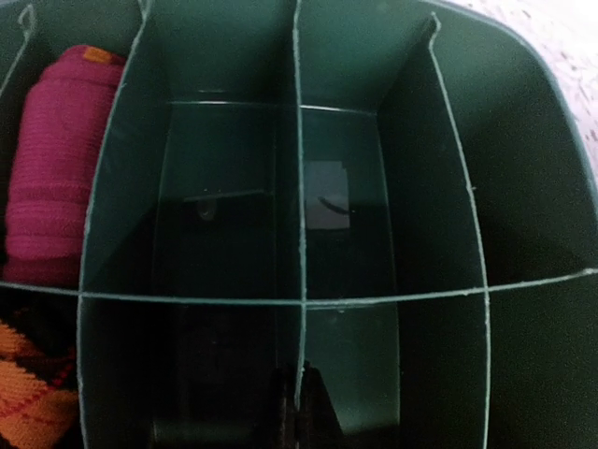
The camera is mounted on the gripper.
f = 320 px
How far back from the lens is the surface at 174,398 in cm? Format: JSON
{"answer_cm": 13.2}
How far back from the lens is the surface at 108,245 in cm? Format: JSON
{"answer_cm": 9.7}
How far back from the lens is the surface at 272,248 in cm? Format: JSON
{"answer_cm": 15.3}
How far back from the lens is the surface at 137,175 in cm? Format: JSON
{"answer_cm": 12.3}
How far back from the lens is the surface at 561,162 in cm? Format: JSON
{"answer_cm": 10.5}
How far back from the lens is the surface at 128,152 in cm? Format: JSON
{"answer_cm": 11.0}
